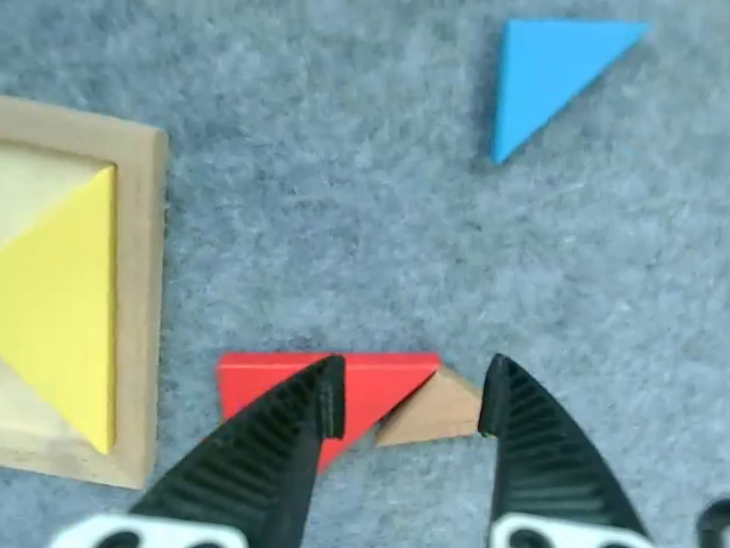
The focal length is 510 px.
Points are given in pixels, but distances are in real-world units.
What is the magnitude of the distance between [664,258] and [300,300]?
0.351ft

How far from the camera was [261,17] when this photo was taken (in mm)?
132

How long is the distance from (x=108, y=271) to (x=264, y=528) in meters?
0.100

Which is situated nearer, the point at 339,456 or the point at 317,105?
the point at 317,105

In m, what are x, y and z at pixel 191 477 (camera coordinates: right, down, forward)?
(-0.031, 0.033, 0.085)

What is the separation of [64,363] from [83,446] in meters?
0.037

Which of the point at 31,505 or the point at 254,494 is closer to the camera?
the point at 254,494

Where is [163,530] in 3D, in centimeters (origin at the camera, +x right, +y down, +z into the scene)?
(-3.1, 3.6, 7.3)

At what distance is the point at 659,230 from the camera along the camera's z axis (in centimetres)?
14.6

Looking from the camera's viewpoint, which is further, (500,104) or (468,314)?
(468,314)

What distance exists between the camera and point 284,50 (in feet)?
0.441

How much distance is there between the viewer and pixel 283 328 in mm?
160

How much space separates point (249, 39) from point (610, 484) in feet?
0.422

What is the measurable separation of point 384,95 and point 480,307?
0.221 ft

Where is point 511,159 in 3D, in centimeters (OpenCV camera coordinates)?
(3.6, -3.1, 14.1)

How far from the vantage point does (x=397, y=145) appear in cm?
14.1

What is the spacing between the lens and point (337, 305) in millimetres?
157

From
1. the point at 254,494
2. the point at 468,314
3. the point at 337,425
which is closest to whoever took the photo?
the point at 254,494

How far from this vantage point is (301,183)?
14.5 centimetres

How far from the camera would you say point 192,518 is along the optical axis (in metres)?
0.077

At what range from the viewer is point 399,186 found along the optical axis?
14.5cm

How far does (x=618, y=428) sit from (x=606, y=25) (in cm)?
12.1

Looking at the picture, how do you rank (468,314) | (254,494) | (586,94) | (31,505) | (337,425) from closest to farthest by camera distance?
(254,494) → (337,425) → (586,94) → (468,314) → (31,505)
